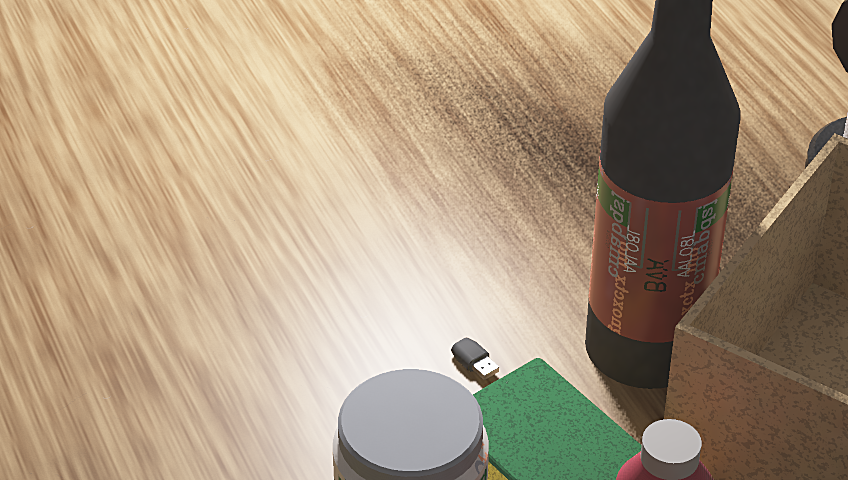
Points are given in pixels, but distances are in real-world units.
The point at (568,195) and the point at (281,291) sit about 0.2 m from each other.
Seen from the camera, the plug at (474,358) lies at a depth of 1.2 m.
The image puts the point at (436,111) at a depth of 1.4 m.
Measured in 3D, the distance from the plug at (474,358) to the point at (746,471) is 0.2 m.
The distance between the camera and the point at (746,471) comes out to 1.1 m.
